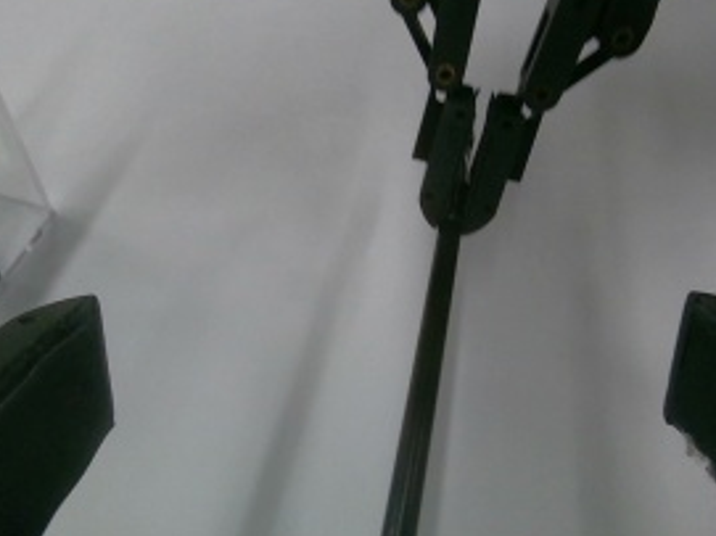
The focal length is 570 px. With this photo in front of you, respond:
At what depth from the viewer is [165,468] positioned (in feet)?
0.57

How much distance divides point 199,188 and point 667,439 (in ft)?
0.67

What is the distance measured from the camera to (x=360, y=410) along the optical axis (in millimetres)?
193

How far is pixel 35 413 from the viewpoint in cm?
6.7

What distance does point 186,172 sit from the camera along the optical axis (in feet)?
0.82

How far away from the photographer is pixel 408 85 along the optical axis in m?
0.30

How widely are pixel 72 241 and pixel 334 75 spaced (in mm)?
159

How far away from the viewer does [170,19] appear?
31.7 cm

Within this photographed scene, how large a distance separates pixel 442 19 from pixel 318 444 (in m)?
0.13

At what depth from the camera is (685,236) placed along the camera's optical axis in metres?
0.26

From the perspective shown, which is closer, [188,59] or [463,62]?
[463,62]

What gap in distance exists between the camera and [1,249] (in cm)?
19.9

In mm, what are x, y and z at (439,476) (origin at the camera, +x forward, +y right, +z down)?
(183, 26, 67)

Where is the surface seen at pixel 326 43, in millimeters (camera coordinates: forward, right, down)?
(319, -18, -125)

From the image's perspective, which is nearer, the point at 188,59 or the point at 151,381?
the point at 151,381

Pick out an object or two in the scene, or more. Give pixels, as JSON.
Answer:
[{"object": "dark pen", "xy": [426, 357]}]

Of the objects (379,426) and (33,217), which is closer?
(379,426)

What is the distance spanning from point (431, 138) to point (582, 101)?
0.582 ft
